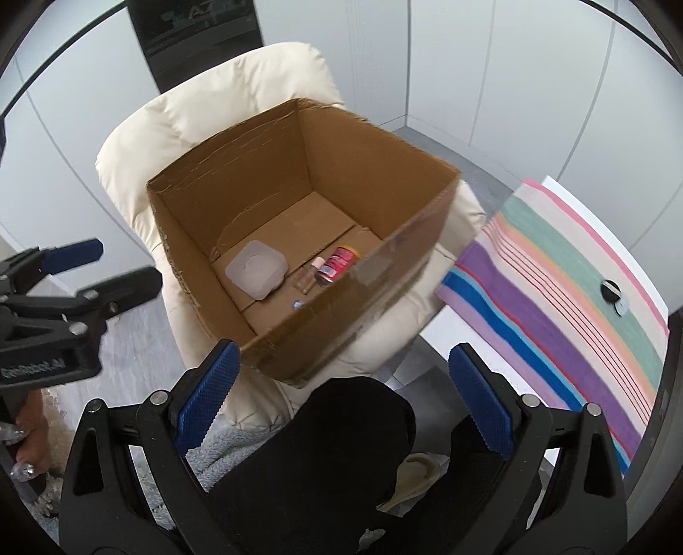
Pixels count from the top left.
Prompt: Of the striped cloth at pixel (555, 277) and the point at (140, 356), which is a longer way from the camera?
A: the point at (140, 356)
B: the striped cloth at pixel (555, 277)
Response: A

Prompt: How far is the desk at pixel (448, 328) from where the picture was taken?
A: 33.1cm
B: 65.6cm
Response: A

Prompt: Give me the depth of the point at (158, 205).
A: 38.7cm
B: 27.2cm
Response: B

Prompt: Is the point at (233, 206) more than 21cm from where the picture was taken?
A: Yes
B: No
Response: A

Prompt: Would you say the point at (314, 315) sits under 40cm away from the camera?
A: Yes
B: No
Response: A

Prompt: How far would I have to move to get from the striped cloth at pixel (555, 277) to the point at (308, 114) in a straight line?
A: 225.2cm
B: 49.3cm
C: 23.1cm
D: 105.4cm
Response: B

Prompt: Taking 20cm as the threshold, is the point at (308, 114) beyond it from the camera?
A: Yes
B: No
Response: A

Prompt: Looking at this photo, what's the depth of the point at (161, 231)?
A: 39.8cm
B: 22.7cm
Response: B

